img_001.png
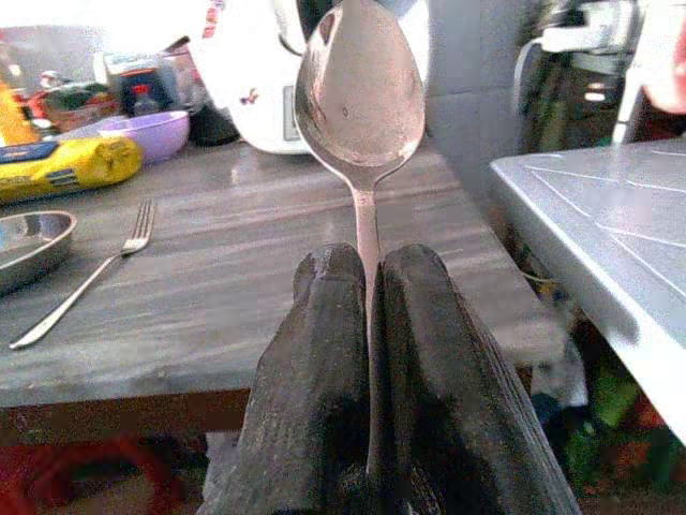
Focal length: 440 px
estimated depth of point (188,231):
0.43 meters
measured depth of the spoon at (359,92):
0.13 meters
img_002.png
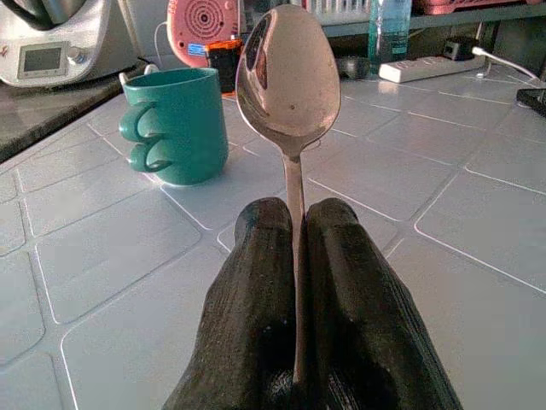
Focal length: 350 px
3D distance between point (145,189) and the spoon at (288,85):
0.22 meters
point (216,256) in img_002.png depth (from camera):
0.22 meters
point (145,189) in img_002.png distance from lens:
0.31 meters
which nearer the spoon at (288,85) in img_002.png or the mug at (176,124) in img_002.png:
The spoon
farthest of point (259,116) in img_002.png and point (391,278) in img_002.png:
Point (259,116) in img_002.png
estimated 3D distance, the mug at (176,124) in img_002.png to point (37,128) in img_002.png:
0.40 meters
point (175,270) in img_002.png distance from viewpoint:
0.21 meters
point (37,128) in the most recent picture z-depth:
0.54 meters
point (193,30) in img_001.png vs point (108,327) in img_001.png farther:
Point (193,30) in img_001.png
